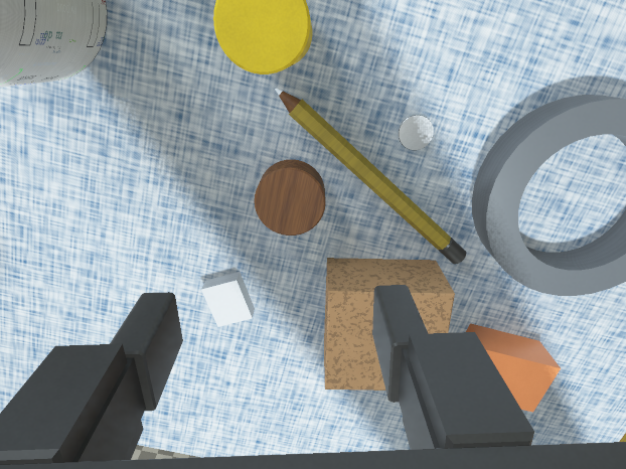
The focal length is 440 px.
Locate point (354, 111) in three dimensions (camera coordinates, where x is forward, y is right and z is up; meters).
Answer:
(0.236, 0.023, 0.067)

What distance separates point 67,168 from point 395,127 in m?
0.187

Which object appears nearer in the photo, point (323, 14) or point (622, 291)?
point (323, 14)

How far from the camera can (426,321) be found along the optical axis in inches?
9.36

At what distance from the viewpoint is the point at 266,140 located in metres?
0.243

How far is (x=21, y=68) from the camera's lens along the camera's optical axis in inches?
6.83

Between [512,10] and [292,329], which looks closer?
[512,10]

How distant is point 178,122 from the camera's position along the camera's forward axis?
0.785 feet

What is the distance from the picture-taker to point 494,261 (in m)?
0.270

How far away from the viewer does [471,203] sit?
0.256m

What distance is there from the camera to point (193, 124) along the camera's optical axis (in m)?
0.240

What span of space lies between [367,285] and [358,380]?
0.197 feet

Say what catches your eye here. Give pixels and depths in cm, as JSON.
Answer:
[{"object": "coin", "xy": [416, 132], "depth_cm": 23.8}, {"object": "pencil", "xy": [371, 176], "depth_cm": 24.0}, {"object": "box", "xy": [356, 313], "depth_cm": 23.6}, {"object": "cylinder", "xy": [290, 197], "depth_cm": 23.3}, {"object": "block", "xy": [228, 299], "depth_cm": 26.9}]

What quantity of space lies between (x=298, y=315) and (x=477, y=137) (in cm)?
15.4

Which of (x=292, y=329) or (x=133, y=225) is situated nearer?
(x=133, y=225)

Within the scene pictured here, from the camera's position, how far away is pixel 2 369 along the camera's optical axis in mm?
306

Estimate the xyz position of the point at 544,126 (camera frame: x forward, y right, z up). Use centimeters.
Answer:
(21.5, 11.5, 5.3)

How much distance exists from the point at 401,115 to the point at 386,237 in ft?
0.236
